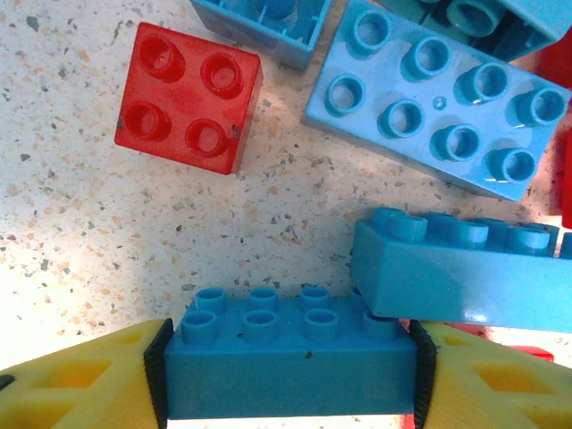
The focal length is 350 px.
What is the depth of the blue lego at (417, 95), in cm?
9.2
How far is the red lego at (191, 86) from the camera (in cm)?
8.8
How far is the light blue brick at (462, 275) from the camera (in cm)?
8.8
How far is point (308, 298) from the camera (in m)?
0.10
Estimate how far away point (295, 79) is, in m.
0.11
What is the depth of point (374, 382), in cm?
8.4
